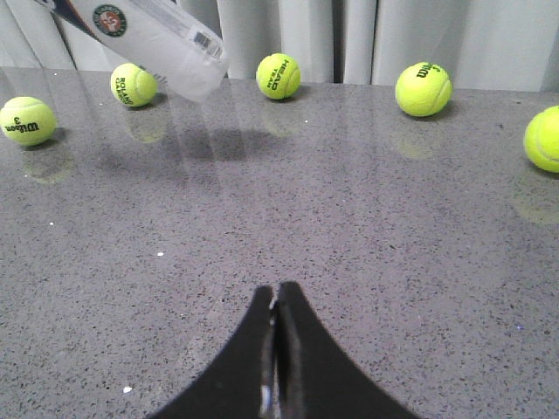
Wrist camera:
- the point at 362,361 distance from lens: 29.3 centimetres.
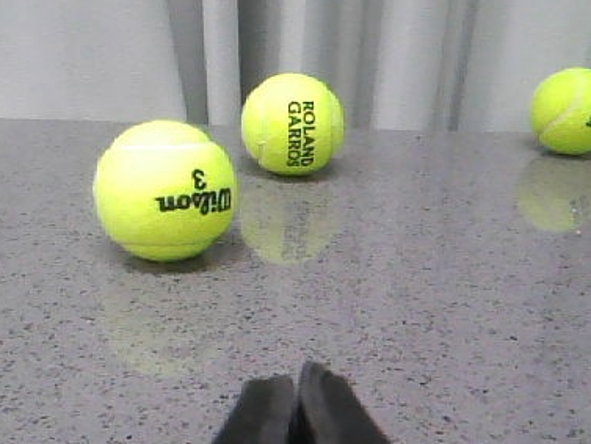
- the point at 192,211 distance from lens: 35.3 centimetres.
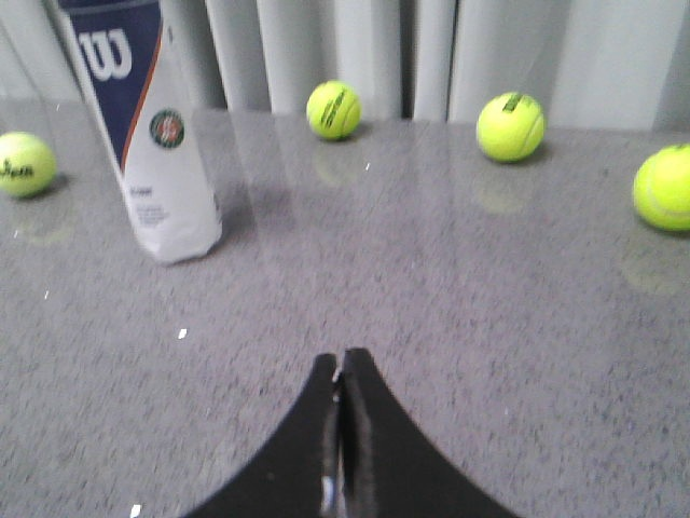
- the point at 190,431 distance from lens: 32.0 centimetres.
